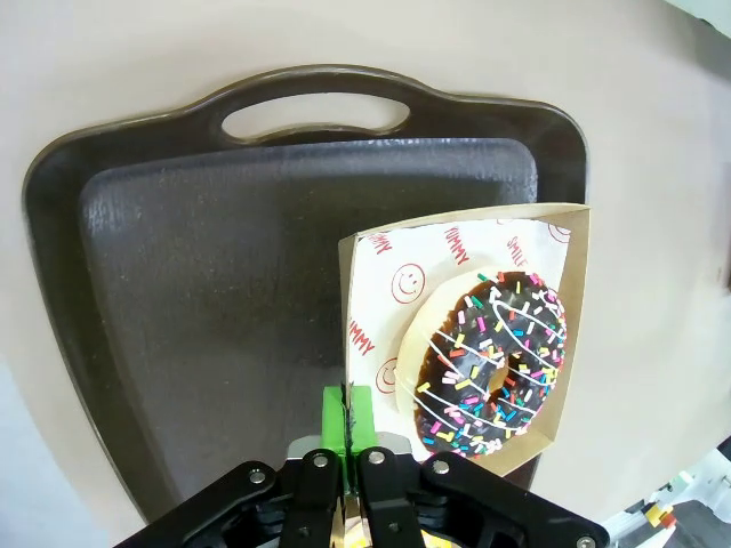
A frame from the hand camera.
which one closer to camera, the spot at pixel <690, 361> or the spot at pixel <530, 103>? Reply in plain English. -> Comparing the spot at pixel <690, 361> with the spot at pixel <530, 103>, the nearer to the camera is the spot at pixel <530, 103>.
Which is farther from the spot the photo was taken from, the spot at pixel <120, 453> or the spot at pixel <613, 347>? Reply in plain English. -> Comparing how far the spot at pixel <120, 453> and the spot at pixel <613, 347> are from the camera, the farther is the spot at pixel <613, 347>.
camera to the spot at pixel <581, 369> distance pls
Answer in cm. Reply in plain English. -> The spot at pixel <581, 369> lies at roughly 29.4 cm from the camera.
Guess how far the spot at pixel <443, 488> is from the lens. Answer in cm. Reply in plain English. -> The z-distance from the camera to the spot at pixel <443, 488> is 9.1 cm.
